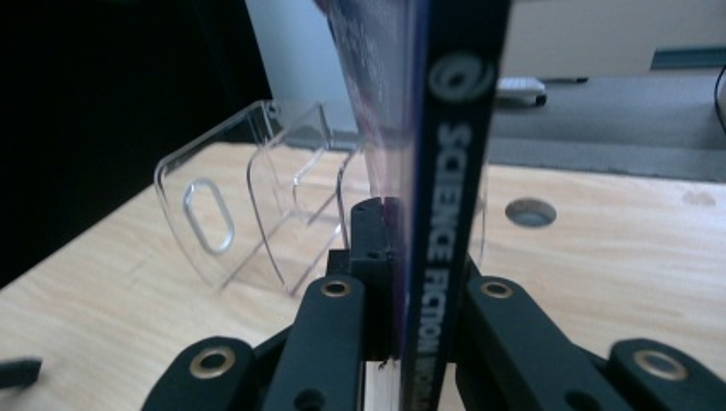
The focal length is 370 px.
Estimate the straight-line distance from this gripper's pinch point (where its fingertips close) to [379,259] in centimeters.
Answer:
3.3

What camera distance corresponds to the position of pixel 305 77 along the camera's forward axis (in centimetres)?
174.7

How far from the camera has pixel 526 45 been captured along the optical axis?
1.301 m

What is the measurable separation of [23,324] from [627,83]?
238.1 centimetres

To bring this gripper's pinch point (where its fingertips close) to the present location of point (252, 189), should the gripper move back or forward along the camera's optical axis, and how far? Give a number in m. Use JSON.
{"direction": "forward", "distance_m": 0.178}

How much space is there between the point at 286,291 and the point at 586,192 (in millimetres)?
330

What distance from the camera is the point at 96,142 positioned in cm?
136.2

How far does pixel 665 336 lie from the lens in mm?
264

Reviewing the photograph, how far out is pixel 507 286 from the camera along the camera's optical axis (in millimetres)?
73

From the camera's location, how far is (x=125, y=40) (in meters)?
1.373

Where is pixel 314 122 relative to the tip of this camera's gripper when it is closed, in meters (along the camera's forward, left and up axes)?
(0.253, 0.056, 0.088)

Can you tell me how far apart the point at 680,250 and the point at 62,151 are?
5.350ft

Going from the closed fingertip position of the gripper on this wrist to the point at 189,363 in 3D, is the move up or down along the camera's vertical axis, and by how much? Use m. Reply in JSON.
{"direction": "down", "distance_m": 0.017}

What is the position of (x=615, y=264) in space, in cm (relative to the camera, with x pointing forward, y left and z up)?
(31.8, -21.8, -5.1)

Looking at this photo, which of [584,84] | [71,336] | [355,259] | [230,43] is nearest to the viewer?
[355,259]

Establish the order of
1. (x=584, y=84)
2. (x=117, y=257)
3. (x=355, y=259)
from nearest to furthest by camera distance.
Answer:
(x=355, y=259) → (x=117, y=257) → (x=584, y=84)

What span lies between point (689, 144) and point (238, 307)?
175.7 centimetres

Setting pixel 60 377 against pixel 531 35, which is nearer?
pixel 60 377

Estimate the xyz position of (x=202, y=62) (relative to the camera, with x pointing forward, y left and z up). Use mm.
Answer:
(1552, 667, 598)

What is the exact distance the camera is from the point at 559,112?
5.818 feet

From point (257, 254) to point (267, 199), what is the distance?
122mm

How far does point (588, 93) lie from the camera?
1867mm

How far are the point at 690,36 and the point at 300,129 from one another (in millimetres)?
1344

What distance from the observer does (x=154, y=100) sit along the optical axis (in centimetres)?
152.0

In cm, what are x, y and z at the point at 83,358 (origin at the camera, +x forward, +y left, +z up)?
(34.2, 25.9, -14.2)

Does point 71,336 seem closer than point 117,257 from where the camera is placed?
Yes

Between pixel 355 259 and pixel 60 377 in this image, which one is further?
pixel 60 377
